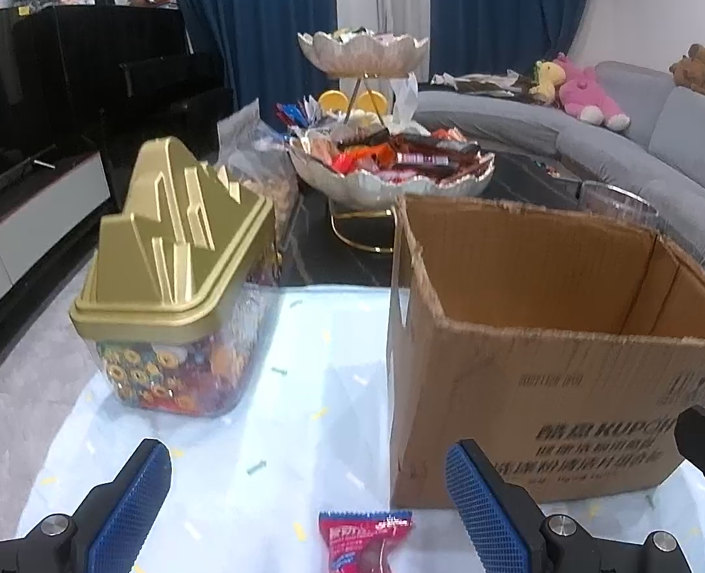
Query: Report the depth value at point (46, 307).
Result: About 110.1 centimeters.
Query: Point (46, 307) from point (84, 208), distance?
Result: About 41.6 centimeters.
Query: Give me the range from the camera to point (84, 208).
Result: About 127.1 centimeters.
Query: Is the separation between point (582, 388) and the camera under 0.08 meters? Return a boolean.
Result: False
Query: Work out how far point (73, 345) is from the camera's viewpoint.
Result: About 95.1 centimeters.
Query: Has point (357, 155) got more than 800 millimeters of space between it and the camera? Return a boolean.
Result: False
